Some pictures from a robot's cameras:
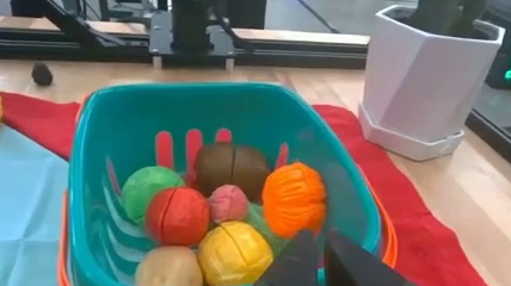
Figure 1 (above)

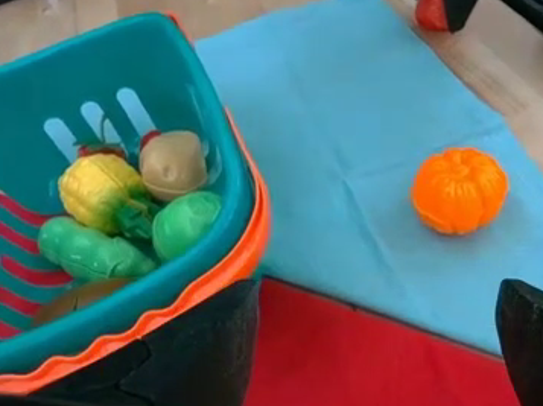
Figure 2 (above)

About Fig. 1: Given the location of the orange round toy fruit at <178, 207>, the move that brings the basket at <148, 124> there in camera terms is 4.5 cm right, 6.8 cm down and 7.2 cm back.
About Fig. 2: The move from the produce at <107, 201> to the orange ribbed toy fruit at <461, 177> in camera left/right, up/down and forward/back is 20.9 cm right, 1.2 cm up and 3.4 cm back.
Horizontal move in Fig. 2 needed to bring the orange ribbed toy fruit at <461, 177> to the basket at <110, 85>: left.
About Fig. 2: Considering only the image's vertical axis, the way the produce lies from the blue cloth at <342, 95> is down.
